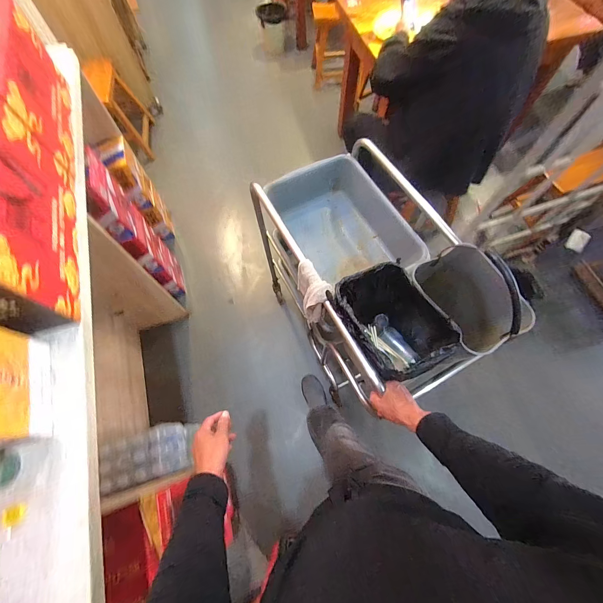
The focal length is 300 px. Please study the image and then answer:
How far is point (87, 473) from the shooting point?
566mm

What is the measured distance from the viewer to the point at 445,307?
2.860ft

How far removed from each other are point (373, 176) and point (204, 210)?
1367mm

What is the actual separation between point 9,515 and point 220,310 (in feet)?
3.996

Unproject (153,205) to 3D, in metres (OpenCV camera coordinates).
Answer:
(-0.832, -0.537, 1.654)

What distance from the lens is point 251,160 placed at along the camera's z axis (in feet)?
6.863

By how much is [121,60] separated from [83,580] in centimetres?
264.6

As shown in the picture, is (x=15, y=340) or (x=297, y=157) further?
(x=297, y=157)

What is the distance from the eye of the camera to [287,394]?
1556 mm

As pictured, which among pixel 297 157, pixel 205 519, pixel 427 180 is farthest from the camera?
pixel 297 157

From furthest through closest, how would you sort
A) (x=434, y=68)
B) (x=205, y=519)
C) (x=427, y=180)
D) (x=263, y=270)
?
(x=263, y=270)
(x=427, y=180)
(x=434, y=68)
(x=205, y=519)

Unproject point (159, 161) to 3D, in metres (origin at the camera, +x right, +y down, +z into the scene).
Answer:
(-1.022, -1.002, 2.119)

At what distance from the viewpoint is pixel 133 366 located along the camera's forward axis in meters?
1.470

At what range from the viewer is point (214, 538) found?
0.465m

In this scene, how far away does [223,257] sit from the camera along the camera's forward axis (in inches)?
73.33

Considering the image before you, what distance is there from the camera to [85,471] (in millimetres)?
566

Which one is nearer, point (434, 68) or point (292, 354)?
point (434, 68)

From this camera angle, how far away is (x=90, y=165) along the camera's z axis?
1049 mm

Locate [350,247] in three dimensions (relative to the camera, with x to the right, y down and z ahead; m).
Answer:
(0.179, -0.196, 1.073)

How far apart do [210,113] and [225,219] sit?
1.015m

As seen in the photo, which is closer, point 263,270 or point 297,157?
point 263,270

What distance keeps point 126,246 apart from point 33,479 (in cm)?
91.5

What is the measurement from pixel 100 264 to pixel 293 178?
85.8 centimetres
